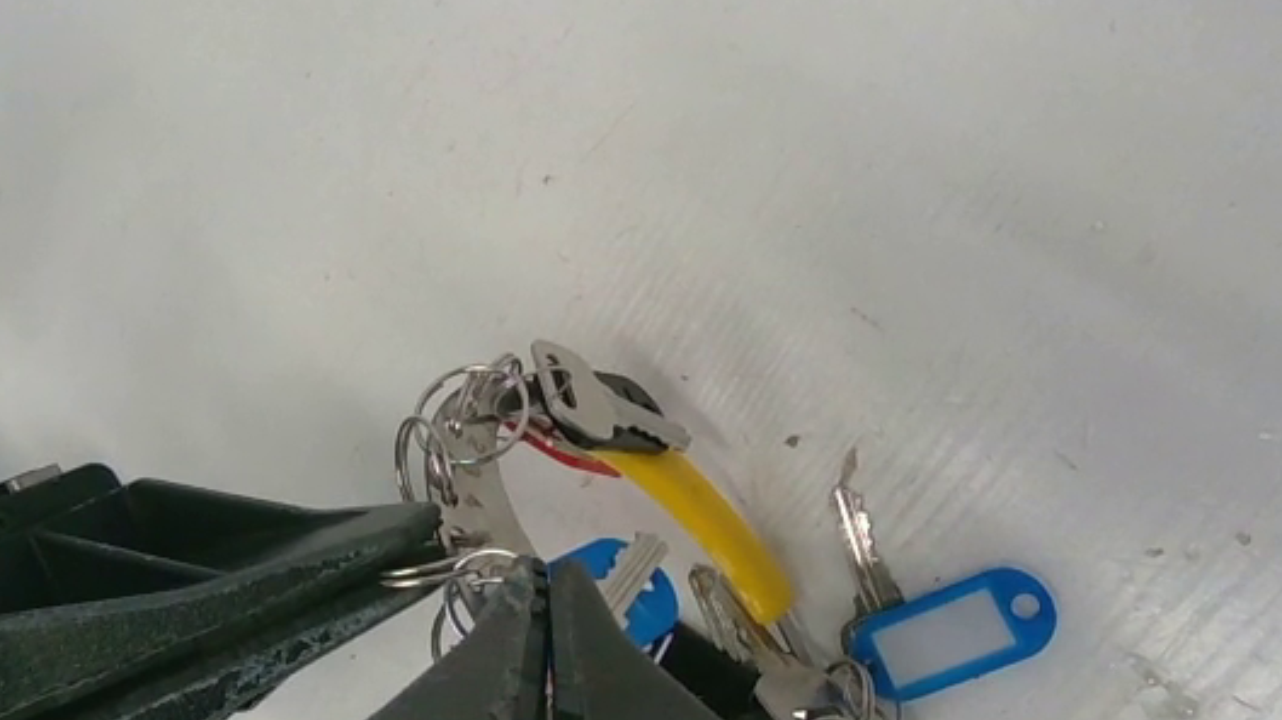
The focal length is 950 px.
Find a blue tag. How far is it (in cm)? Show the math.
Pixel: (989, 619)
Opposite edges: (868, 668), (1051, 597)
Apparent size = √((1051 − 868)² + (668 − 597)²) = 196 px
Physical size ≈ 4.6 cm
Depth = focal length × physical size / apparent size = 950 × 4.6 / 196 = 22.3 cm
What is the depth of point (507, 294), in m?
0.292
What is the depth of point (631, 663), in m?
0.099
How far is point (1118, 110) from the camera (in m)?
0.217
